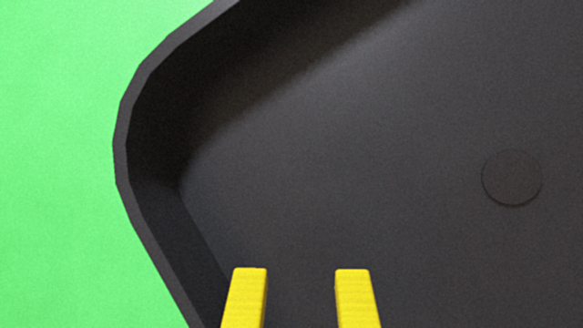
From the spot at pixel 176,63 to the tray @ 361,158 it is 3.7 in.
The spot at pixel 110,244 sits 8.9 in from the camera.
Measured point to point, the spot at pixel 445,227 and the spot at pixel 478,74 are 2.7 in apart.
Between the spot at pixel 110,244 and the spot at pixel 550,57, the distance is 9.2 in.
